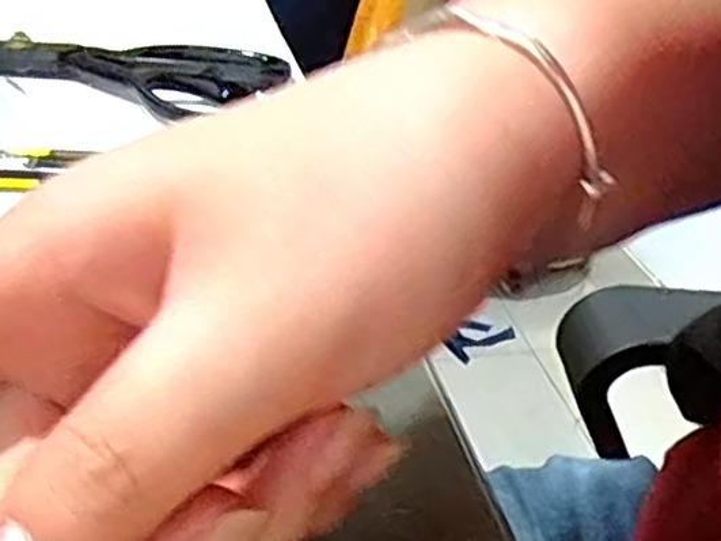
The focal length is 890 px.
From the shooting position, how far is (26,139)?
1.383 ft

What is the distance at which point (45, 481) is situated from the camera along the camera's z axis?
0.127m

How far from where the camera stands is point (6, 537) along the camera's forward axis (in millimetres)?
128

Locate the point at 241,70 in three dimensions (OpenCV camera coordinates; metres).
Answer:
(-0.057, -0.096, 0.424)

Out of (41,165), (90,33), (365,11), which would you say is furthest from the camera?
(365,11)

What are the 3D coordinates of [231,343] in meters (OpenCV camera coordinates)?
(-0.019, 0.011, 0.131)

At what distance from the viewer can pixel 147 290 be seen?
0.144 meters

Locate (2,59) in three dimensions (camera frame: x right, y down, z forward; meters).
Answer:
(-0.177, -0.104, 0.433)

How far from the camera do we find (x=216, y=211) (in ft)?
0.456

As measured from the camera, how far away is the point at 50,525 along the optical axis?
0.127 metres

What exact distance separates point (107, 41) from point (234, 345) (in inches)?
25.91

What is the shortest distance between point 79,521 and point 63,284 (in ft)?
0.128

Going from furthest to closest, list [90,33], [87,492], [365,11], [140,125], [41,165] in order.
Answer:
[365,11] → [90,33] → [140,125] → [41,165] → [87,492]

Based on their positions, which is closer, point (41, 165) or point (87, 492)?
point (87, 492)

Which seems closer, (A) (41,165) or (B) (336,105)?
(B) (336,105)

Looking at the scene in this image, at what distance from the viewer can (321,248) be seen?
0.137 m

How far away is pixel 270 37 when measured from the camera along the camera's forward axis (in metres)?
0.822

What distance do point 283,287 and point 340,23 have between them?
1573 mm

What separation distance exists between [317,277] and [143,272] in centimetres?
2.9

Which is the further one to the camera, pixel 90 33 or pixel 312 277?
pixel 90 33

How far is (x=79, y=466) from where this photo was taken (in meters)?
0.126

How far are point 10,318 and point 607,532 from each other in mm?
279
